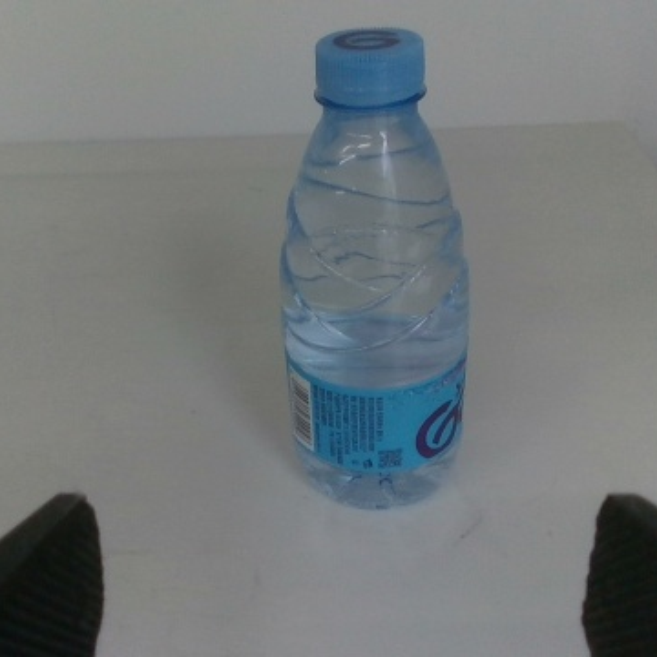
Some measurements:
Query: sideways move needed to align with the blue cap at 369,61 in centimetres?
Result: right: 1.1 cm
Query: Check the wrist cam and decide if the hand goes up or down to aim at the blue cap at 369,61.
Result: up
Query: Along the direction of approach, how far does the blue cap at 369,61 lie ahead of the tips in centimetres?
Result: 13.4 cm
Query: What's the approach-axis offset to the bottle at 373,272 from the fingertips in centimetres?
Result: 14.1 cm
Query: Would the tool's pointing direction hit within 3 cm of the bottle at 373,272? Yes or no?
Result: yes
